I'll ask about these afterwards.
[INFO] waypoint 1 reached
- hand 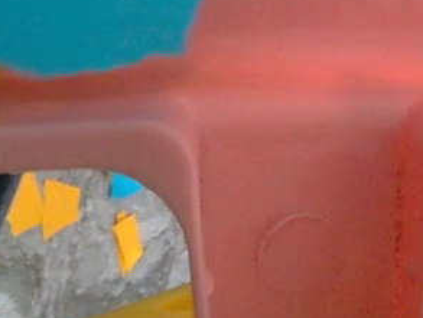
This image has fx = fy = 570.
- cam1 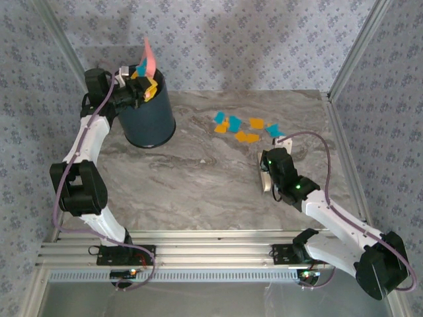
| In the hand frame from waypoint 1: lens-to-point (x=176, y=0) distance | 8.4 centimeters |
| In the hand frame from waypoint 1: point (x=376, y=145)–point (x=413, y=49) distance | 2.6 centimeters |
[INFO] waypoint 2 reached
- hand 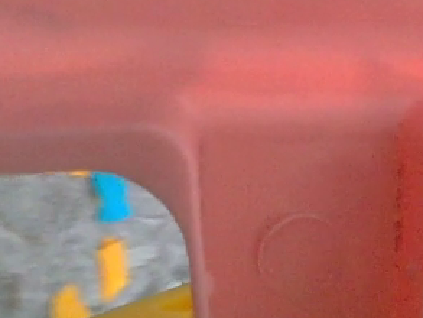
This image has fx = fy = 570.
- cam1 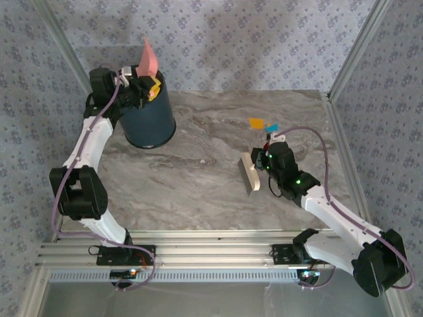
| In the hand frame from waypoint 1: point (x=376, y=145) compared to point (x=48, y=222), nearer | point (x=376, y=145) |
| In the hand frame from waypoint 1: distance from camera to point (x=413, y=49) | 7.8 centimeters |
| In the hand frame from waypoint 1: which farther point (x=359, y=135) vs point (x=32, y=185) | point (x=32, y=185) |
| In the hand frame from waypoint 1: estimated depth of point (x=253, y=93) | 6.3 centimeters |
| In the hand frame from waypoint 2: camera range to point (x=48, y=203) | 54.7 centimeters |
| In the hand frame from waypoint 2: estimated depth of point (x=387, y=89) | 6.2 centimeters |
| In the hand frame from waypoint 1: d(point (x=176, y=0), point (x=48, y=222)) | 48.1 centimeters |
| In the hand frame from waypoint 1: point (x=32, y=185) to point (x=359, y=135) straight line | 49.1 centimeters |
